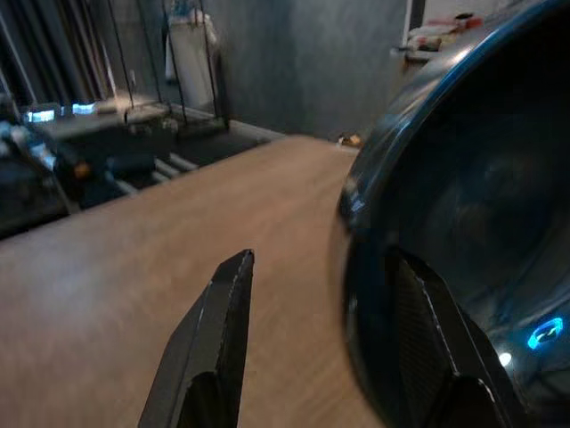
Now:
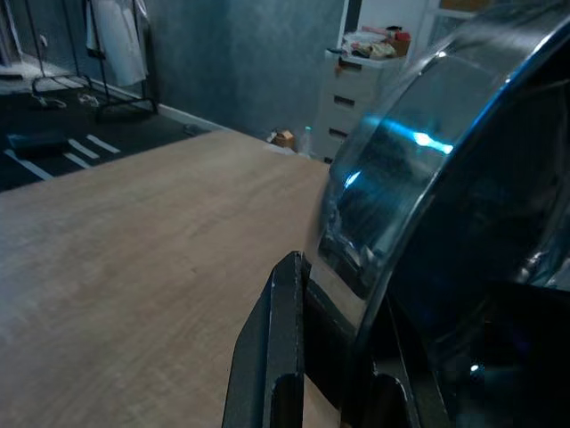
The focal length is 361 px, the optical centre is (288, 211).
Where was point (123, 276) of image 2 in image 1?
[209, 271]
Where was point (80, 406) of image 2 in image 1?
hidden
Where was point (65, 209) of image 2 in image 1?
[157, 215]
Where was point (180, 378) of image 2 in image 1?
[264, 362]
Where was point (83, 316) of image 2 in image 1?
[177, 305]
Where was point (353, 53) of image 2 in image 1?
[419, 47]
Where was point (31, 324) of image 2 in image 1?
[136, 311]
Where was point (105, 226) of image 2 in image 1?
[191, 227]
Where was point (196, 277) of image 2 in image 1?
[274, 271]
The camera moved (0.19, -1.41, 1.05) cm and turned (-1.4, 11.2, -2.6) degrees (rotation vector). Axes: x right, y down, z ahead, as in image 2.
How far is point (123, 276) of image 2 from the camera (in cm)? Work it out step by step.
Same point in image 1: (209, 271)
Lens distortion: small
With the camera's turn undone = (209, 271) rotated by (1.4, -11.2, 2.6) degrees = (128, 260)
Shift in y = 260 - 276 = -16 px
Pixels from centre = 260 - 211 = 49 px
Depth = (focal length * move down - pixels from centre * move ahead) / shift = (361 * (-1.41) - 49 * 1.05) / (-16) = (-509.01 - 51.45) / (-16) = -560.46 / (-16) = 35.0 cm
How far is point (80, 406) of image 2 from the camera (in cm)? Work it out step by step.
Same point in image 1: hidden, so can't triangulate
Depth ~ 23.9 cm
